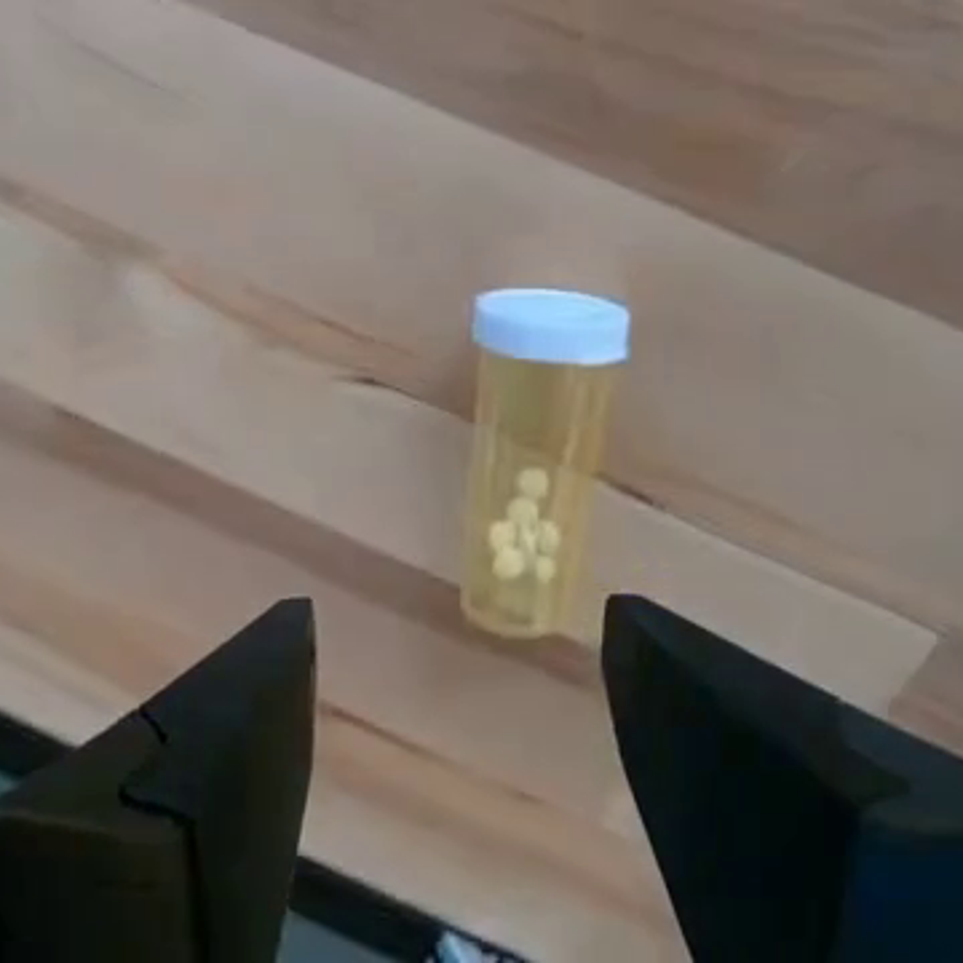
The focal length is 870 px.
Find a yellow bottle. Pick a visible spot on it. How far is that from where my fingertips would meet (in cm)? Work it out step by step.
Where the fingertips would meet: at (473, 633), depth ≈ 10.9 cm
Yellow bottle: at (549, 333), depth ≈ 15.7 cm
Forward = object depth − fingertip depth = 15.7 − 10.9 = 4.8 cm
Right of the fingertips ≈ 1.8 cm
Down from the fingertips ≈ -4.6 cm
Distance = √(forward² + right² + down²) = √(4.8² + 1.8² + (-4.6)²) = 6.9 cm
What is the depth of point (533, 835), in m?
0.22
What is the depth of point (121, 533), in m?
0.21
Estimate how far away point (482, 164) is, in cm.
16.3
